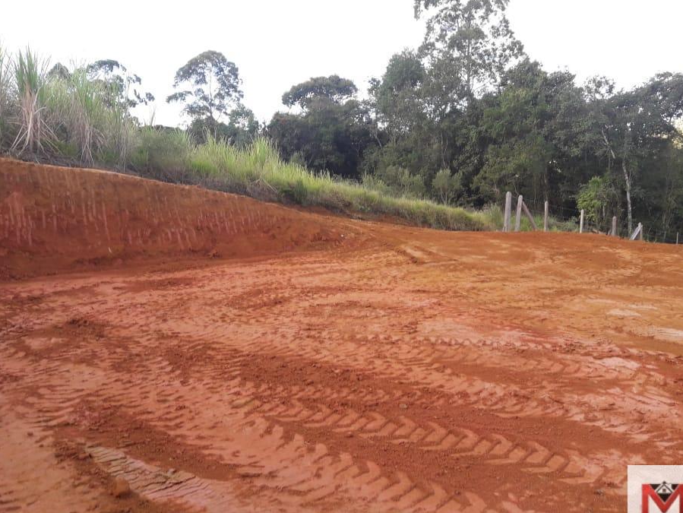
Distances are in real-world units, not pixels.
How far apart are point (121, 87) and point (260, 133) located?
14643mm

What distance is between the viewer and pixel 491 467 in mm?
2150

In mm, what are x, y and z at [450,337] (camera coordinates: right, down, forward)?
(882, 653, 3937)

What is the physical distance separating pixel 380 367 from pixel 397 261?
16.2ft

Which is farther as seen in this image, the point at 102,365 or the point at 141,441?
the point at 102,365

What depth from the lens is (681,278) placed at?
7184 millimetres

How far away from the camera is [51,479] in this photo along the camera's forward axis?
2.07 meters

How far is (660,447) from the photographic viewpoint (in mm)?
2291

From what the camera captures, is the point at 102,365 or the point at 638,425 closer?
the point at 638,425

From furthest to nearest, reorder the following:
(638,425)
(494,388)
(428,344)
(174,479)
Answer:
(428,344) → (494,388) → (638,425) → (174,479)

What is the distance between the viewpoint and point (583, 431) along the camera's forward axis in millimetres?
2436

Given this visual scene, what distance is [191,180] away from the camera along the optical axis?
11.2 metres

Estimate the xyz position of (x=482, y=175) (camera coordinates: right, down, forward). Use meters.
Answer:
(7.36, -4.21, 25.43)

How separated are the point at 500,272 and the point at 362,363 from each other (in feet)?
14.9

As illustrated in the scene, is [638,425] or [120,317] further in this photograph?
[120,317]

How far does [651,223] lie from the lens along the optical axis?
2488cm

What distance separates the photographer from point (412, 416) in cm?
262

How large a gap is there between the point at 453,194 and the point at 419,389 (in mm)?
22716

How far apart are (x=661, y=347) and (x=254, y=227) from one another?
6953 mm

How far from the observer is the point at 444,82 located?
2656 centimetres

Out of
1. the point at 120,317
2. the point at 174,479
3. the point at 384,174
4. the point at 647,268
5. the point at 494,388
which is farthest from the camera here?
the point at 384,174

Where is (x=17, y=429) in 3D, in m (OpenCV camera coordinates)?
(-1.63, 0.87, 2.50)

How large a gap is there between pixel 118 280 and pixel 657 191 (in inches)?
1013
